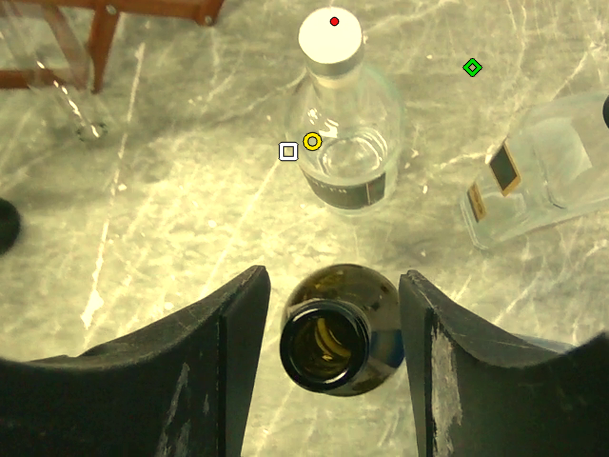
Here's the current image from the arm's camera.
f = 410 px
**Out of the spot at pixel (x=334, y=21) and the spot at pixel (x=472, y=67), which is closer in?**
spot at pixel (x=334, y=21)

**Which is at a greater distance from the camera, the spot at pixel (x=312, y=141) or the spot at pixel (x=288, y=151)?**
spot at pixel (x=288, y=151)

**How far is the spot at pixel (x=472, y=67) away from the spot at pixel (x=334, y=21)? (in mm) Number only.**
292

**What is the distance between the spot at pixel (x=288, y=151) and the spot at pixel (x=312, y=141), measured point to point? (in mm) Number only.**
153

